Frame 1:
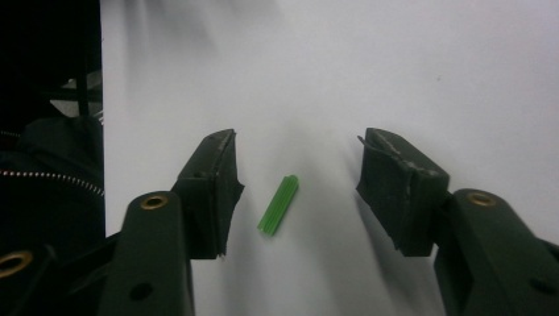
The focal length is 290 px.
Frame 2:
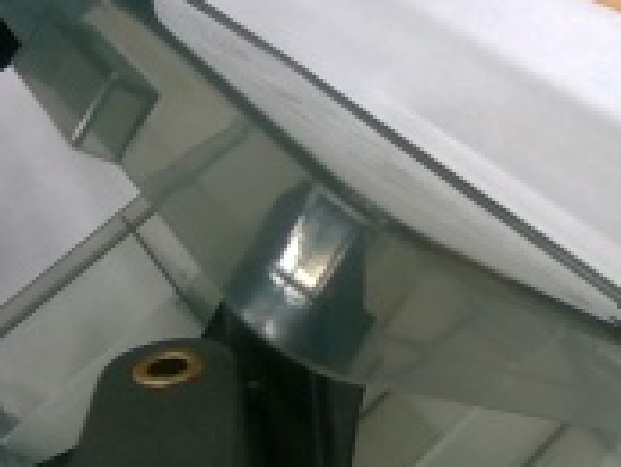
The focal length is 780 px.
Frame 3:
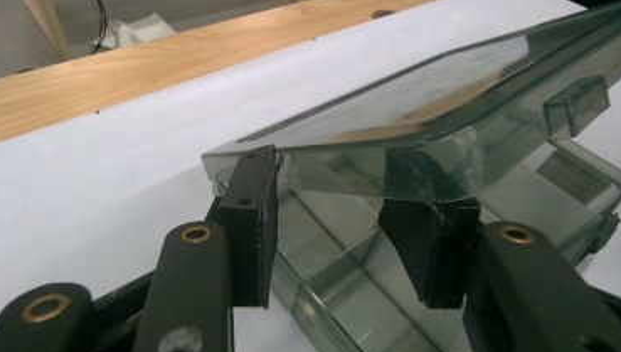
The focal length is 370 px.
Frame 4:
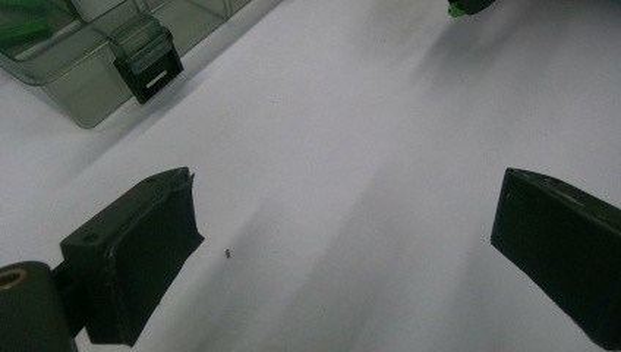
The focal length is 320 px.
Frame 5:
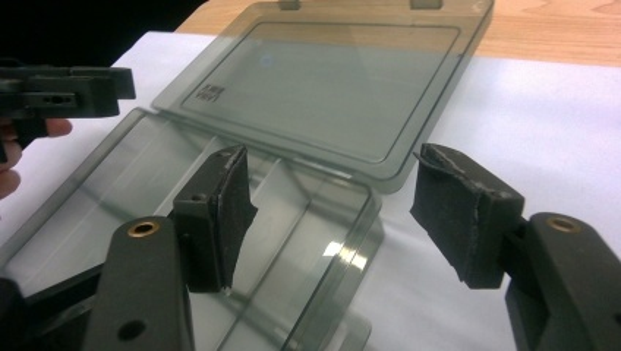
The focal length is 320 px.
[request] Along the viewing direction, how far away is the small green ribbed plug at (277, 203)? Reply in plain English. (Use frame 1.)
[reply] The distance between the lens and the small green ribbed plug at (277, 203) is 11.1 centimeters.
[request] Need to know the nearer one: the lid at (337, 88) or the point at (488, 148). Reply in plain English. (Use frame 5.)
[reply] Between the lid at (337, 88) and the point at (488, 148), the one closer to the camera is the point at (488, 148).
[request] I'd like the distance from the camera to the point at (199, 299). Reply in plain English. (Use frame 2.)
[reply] Measured from the camera, the point at (199, 299) is 29.4 centimeters away.
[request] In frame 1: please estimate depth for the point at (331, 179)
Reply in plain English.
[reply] The photo places the point at (331, 179) at a depth of 11.4 centimeters.
